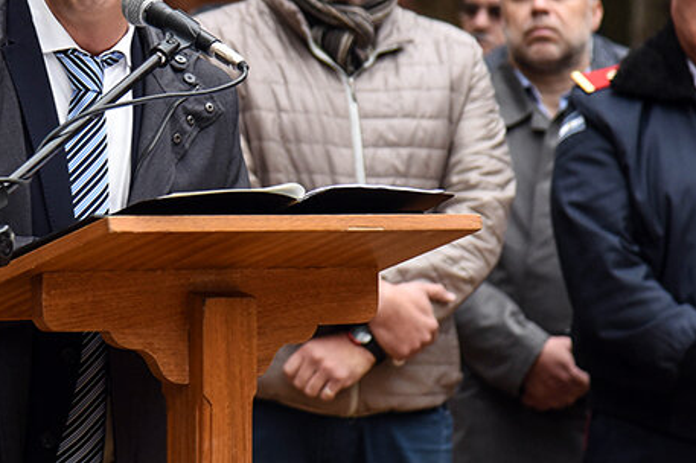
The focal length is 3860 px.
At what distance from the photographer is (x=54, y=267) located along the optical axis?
596cm

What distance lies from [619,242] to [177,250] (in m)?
3.65

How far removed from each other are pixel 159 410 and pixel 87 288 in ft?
2.01

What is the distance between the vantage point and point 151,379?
263 inches

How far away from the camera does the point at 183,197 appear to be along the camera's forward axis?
5627 mm

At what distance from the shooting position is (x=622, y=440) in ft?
31.0

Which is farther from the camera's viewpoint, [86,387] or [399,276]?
[399,276]

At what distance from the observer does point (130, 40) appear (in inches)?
282

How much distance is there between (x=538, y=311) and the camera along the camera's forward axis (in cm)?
1135

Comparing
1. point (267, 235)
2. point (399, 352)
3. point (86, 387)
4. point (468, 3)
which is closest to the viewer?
point (267, 235)

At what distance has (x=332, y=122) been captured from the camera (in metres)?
9.93

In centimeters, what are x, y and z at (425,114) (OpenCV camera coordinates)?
(20, -31, 1012)

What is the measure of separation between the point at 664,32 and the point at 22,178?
4.26 metres

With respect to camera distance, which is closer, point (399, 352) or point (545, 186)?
point (399, 352)

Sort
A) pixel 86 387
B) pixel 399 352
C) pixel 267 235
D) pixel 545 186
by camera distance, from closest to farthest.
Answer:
1. pixel 267 235
2. pixel 86 387
3. pixel 399 352
4. pixel 545 186

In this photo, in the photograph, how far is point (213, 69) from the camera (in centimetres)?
735

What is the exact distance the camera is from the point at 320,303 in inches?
259

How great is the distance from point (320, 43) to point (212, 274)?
3930 millimetres

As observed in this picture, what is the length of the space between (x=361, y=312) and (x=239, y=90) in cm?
343

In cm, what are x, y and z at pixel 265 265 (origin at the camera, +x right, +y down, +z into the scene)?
(-13, 6, 626)

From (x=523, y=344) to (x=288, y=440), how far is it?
1510 millimetres

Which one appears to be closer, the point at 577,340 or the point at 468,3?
the point at 577,340

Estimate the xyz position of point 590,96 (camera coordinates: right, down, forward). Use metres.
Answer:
(0.62, -0.34, 9.85)
